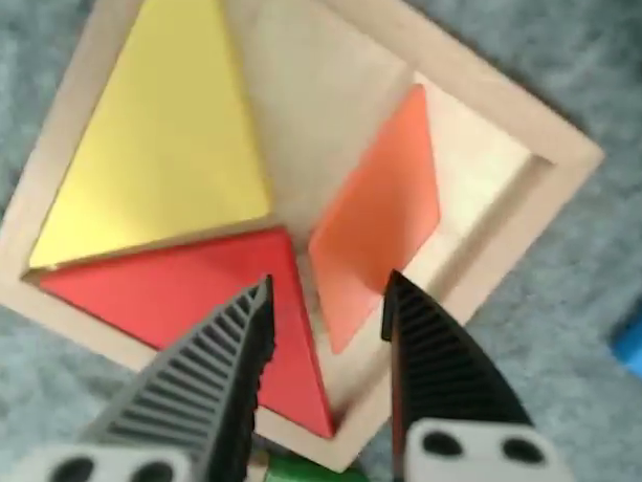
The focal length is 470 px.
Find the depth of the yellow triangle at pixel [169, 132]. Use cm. About 12.5 centimetres.
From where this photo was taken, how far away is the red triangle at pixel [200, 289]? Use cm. About 14.1 centimetres.
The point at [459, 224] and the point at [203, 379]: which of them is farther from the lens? The point at [459, 224].
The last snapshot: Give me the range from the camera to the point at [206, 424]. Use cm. About 8.3 centimetres.
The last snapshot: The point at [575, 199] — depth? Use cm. About 13.3 centimetres.
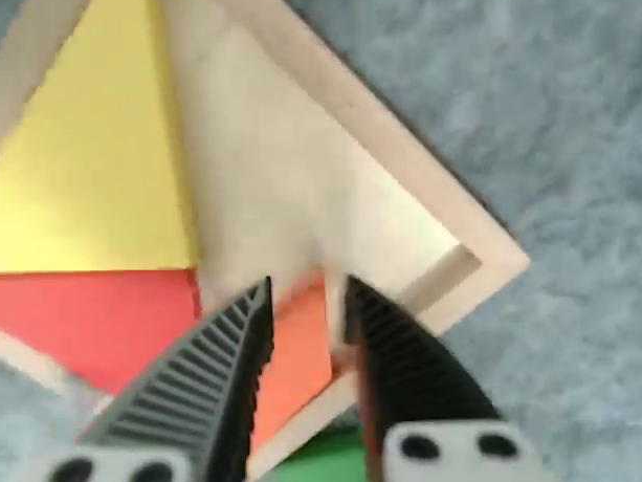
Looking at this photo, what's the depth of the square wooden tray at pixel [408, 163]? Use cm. About 11.7 centimetres.
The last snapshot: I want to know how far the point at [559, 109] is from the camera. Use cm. About 11.0 centimetres.
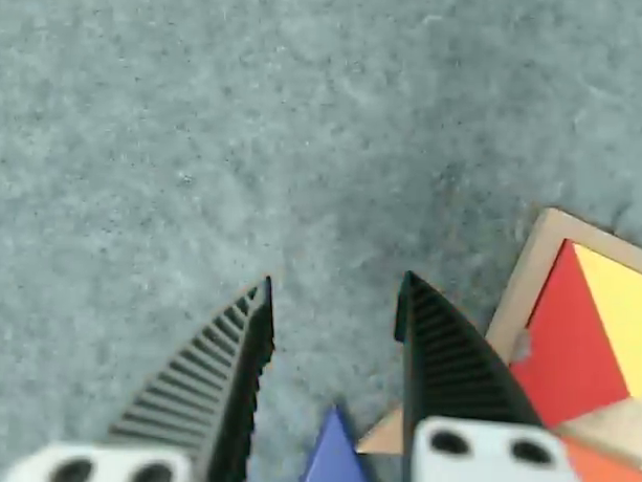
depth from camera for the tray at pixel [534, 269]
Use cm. About 18.9 centimetres.
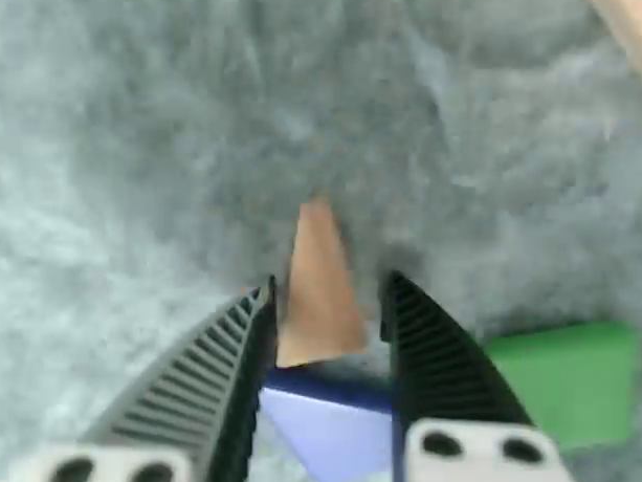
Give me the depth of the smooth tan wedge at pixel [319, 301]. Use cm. About 11.7 centimetres.
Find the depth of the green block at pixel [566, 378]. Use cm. About 11.7 centimetres.
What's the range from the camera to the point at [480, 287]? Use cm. About 11.8 centimetres.
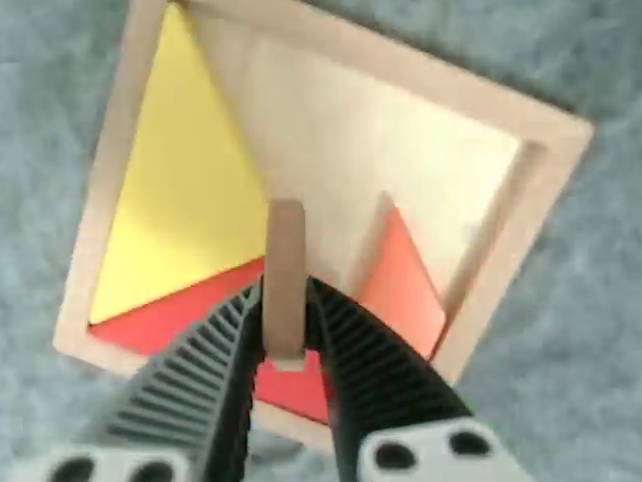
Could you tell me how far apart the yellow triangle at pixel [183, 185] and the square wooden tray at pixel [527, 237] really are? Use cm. About 9.4 centimetres.
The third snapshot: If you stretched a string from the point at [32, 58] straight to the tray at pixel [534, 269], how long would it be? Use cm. About 22.7 centimetres.
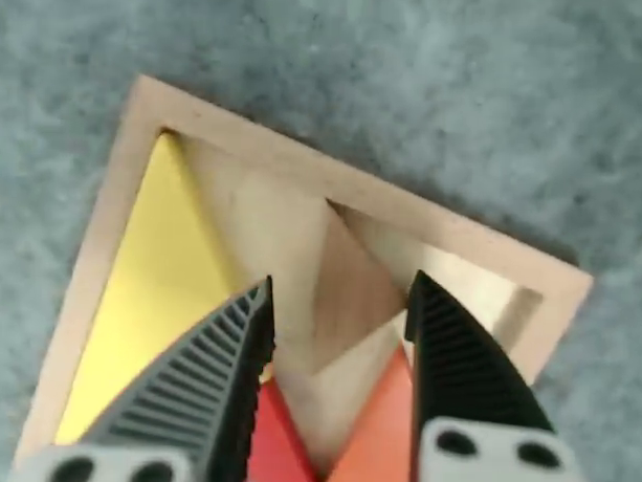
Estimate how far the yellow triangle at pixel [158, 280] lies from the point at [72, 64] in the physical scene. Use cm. About 5.3 centimetres.
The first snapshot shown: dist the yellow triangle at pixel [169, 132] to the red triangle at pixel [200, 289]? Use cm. About 4.6 centimetres.
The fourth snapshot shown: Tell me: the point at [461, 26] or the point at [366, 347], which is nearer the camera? The point at [461, 26].
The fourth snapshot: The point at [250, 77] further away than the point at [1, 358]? No.
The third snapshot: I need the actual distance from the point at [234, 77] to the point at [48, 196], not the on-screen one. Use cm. About 9.3 centimetres.
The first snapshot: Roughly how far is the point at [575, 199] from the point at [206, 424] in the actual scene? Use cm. About 11.3 centimetres.
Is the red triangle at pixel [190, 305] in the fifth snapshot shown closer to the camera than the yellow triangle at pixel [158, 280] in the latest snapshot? No.
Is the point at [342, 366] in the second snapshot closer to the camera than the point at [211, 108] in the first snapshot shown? No.
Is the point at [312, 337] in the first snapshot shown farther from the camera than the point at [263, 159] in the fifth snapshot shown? Yes.
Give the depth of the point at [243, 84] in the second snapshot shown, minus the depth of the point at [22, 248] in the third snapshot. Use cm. -8.7 centimetres.
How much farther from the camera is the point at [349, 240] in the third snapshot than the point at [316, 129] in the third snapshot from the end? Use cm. 9.1 centimetres.
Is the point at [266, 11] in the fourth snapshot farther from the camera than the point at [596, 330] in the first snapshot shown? No.
